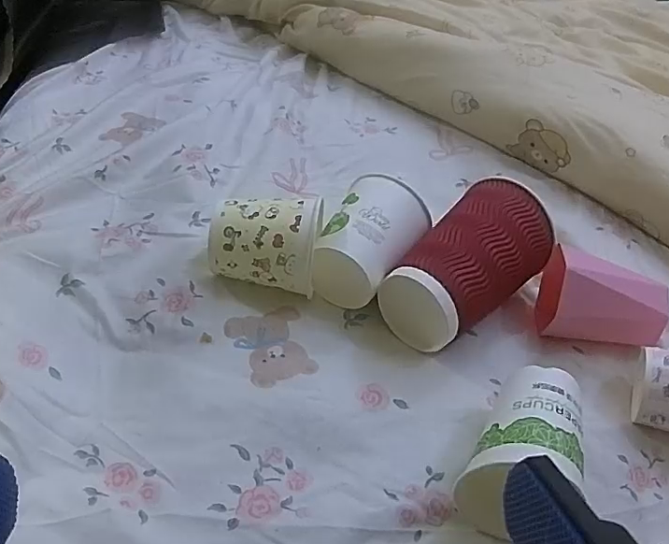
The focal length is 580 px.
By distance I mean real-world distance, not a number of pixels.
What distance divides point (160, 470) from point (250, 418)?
0.062 metres

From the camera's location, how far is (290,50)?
71.4cm

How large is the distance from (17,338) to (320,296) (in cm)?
20.7

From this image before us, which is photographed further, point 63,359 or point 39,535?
point 63,359

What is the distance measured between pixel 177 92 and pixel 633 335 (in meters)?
0.505

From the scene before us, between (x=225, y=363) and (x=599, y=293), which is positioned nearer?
(x=225, y=363)

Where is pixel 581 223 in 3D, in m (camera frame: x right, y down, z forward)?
(0.233, -0.046, 0.504)

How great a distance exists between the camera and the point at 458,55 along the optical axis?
59.2cm

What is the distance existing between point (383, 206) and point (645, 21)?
74.6 cm

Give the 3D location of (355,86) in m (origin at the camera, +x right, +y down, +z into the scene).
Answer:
(0.029, -0.222, 0.667)

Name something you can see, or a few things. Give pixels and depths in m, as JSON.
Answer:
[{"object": "pink faceted cup", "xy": [606, 302], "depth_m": 0.383}, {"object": "dark red ribbed cup", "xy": [471, 260], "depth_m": 0.371}, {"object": "floral bed sheet", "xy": [163, 536], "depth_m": 0.260}, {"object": "plain white cup", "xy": [368, 241], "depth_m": 0.377}, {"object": "cream quilt", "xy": [630, 50], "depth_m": 0.735}, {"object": "cream patterned cup", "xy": [265, 246], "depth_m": 0.369}]

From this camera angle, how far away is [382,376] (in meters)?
0.361

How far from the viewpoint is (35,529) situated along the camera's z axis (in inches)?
9.45

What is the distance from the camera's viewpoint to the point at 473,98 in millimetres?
571

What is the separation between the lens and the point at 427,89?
23.71 inches

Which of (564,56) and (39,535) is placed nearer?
(39,535)

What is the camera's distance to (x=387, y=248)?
1.254 ft

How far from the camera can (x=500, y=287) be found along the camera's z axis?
0.382 metres
